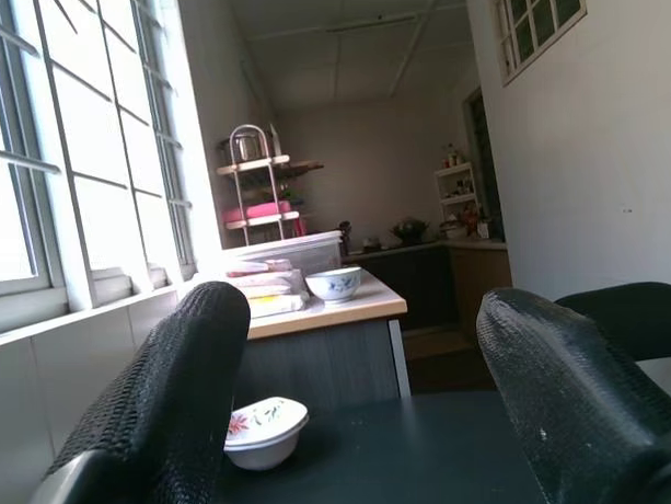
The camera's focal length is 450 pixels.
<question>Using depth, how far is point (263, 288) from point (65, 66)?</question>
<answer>51.7 centimetres.</answer>
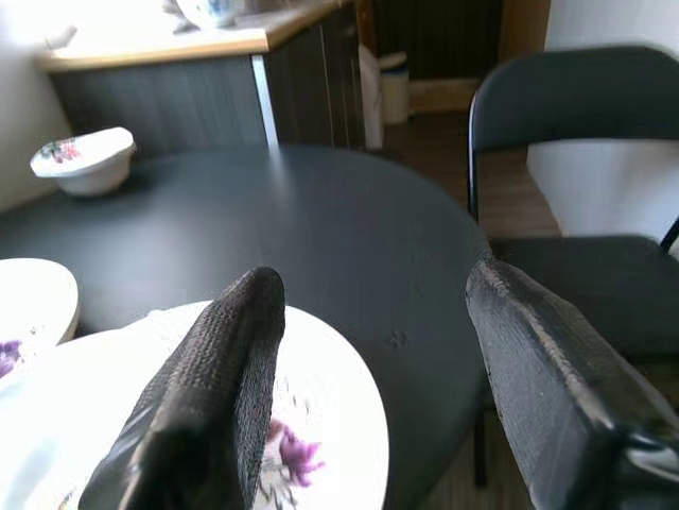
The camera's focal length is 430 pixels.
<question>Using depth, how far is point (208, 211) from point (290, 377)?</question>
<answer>32.2 centimetres.</answer>
